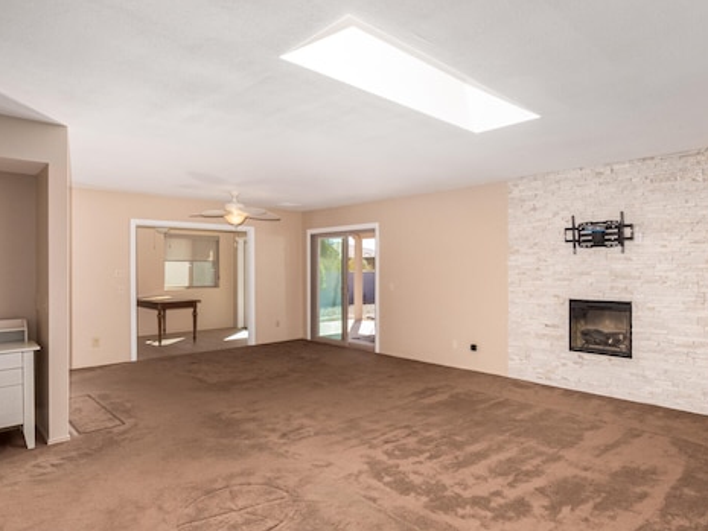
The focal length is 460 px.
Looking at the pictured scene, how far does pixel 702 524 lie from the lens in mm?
2348

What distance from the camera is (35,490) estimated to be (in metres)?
3.00

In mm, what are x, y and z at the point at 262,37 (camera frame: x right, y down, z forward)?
(-436, -1109, 2309)

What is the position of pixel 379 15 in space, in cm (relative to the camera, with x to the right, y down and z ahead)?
(12, -111, 207)

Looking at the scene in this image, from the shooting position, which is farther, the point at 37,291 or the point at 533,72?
the point at 37,291

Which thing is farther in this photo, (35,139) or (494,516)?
(35,139)

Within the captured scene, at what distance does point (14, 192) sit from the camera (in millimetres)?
4322

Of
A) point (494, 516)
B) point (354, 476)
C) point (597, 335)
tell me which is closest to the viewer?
point (494, 516)

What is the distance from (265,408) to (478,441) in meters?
2.13

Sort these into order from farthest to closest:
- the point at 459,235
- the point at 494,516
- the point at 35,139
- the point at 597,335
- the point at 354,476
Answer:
the point at 459,235, the point at 597,335, the point at 35,139, the point at 354,476, the point at 494,516

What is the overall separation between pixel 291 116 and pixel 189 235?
789 cm

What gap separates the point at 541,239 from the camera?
5452 millimetres

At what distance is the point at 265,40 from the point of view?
2340 millimetres

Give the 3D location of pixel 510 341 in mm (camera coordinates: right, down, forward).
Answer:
(2014, 972, 5756)

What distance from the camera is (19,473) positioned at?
326cm

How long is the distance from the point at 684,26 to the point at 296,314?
7.85 metres

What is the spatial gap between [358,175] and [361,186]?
727mm

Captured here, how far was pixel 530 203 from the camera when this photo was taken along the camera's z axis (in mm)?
5566

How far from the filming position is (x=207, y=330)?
1069cm

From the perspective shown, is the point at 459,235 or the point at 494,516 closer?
the point at 494,516

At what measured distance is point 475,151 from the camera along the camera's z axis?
14.5ft

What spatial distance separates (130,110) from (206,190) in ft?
11.4

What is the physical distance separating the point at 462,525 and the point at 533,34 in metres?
2.54
